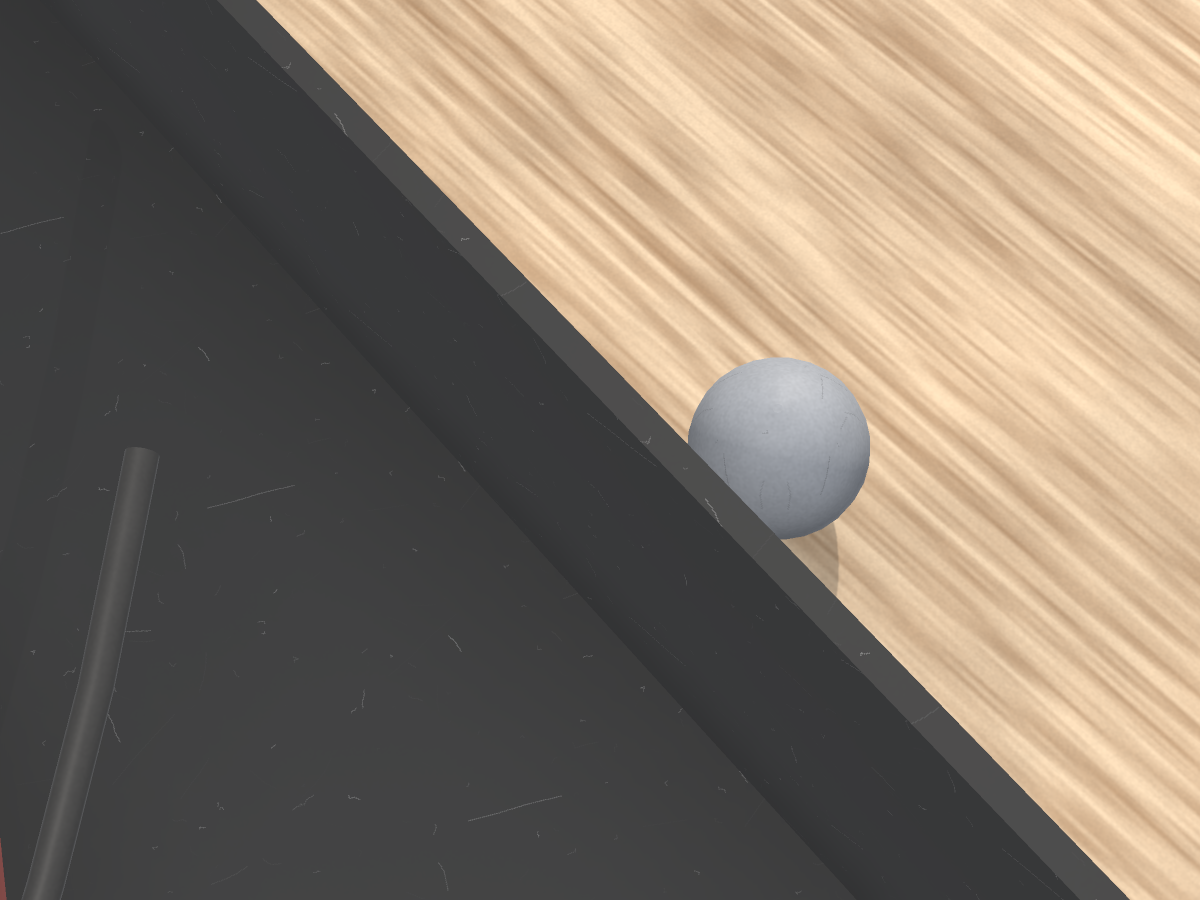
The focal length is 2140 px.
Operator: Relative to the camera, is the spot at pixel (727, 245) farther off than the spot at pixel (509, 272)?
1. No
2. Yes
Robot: 2.
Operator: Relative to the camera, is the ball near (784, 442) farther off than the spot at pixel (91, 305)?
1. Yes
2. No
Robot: 2.
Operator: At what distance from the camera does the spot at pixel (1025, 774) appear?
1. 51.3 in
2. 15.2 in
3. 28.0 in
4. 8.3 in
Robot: 2.
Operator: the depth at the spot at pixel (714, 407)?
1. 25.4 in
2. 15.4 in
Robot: 2.
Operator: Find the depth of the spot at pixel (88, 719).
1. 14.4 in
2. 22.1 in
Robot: 1.
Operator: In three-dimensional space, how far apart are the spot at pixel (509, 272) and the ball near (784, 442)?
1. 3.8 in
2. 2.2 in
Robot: 1.
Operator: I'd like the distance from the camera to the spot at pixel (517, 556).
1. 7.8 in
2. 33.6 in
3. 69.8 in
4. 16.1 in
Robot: 4.
